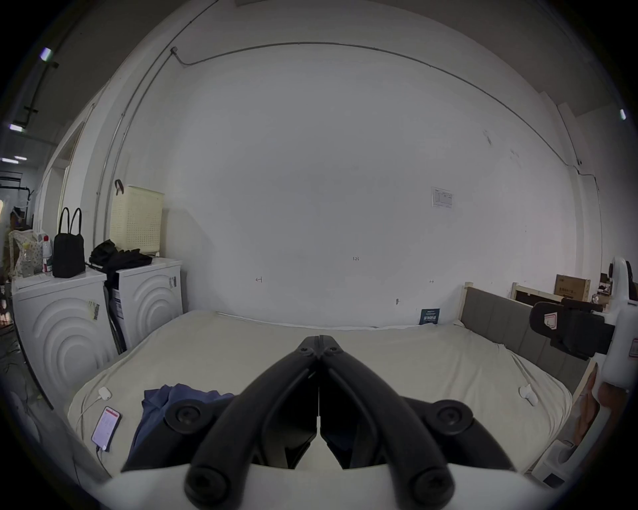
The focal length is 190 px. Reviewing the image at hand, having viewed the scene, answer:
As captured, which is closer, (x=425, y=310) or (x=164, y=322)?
(x=164, y=322)

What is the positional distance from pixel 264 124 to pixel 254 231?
2.767 feet

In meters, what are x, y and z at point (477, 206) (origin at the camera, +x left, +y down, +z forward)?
(-1.360, -0.427, 1.213)

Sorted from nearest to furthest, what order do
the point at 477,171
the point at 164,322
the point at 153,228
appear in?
the point at 164,322 → the point at 153,228 → the point at 477,171

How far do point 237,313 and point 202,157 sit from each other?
1271 millimetres

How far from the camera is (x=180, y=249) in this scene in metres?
1.254

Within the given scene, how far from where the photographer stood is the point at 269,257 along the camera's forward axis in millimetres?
1246

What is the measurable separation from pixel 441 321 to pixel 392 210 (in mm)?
984

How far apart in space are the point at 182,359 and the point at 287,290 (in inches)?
31.13

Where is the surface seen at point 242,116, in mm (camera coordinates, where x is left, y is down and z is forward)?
(628, -1135, 1180)

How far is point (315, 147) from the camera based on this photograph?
119.6cm

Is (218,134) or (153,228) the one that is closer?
(153,228)

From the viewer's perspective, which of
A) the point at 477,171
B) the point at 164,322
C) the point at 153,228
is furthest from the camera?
the point at 477,171

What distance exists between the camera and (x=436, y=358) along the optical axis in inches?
29.97

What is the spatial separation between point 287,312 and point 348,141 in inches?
50.82

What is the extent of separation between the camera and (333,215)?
1.227 metres

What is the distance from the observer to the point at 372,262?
1.246 meters

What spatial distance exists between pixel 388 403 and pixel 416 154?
62.24 inches

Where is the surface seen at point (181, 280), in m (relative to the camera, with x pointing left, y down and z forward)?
(1.118, 0.201, 1.270)

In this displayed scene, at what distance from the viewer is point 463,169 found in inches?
46.94

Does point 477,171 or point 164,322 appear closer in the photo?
point 164,322

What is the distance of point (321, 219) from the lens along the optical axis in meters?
1.229

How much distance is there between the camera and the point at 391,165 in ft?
3.938
